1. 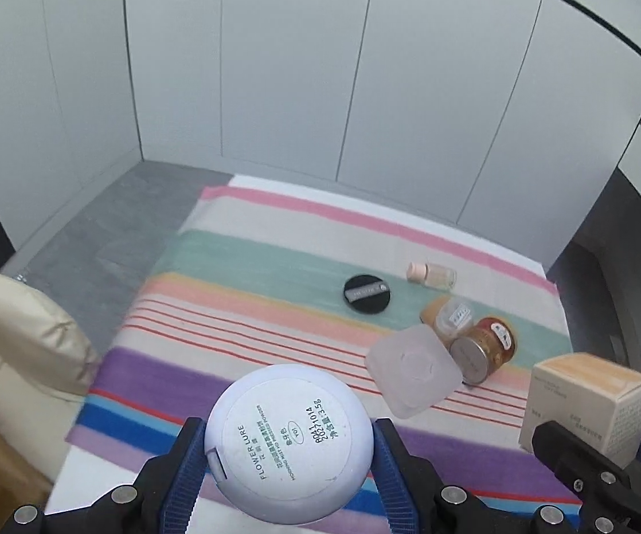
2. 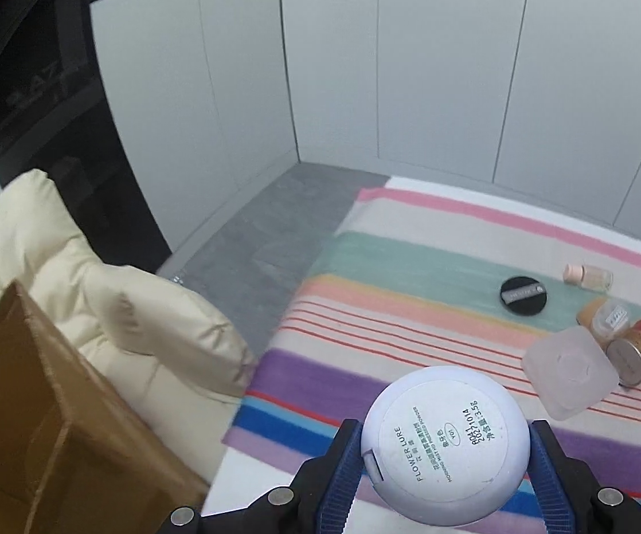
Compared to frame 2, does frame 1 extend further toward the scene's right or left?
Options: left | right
right
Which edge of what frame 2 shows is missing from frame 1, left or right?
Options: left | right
left
